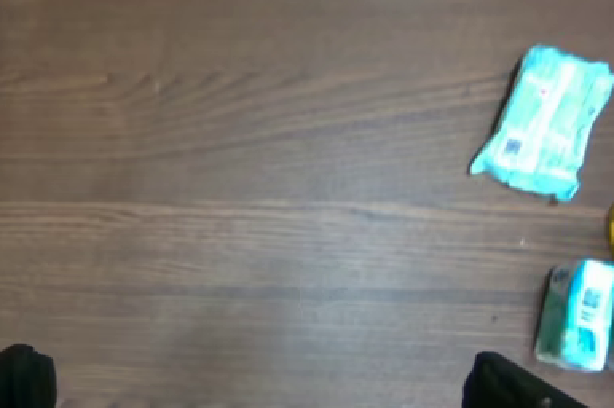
[request] Could you tell me the width of the mint-green packet at pixel (533,152)?
[reply] It's about 2.6 inches across.
[request] depth of the mint-green packet at pixel (533,152)
[reply] I'd estimate 16.4 inches.
[request] From the image, estimate how long the mint-green packet at pixel (533,152) really is.
[reply] I'd say 4.7 inches.
